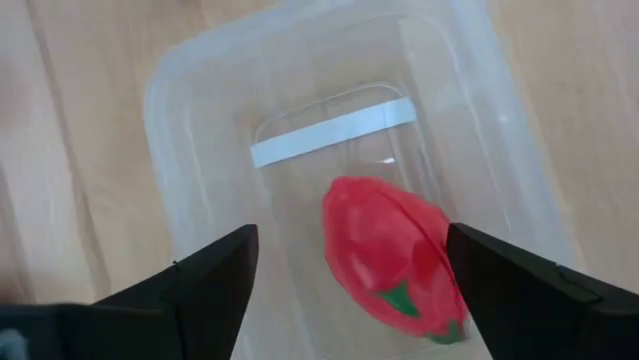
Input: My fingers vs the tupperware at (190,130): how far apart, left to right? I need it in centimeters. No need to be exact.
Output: 8 cm to the left, roughly.
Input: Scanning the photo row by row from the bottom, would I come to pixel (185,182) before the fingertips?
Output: No.
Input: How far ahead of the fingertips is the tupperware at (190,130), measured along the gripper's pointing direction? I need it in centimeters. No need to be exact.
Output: 7 cm more.
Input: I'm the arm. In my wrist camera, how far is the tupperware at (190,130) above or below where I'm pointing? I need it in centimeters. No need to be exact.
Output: Nudge it 2 cm up.
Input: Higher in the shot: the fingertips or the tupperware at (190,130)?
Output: In the shot, the tupperware at (190,130) appears higher than the fingertips.
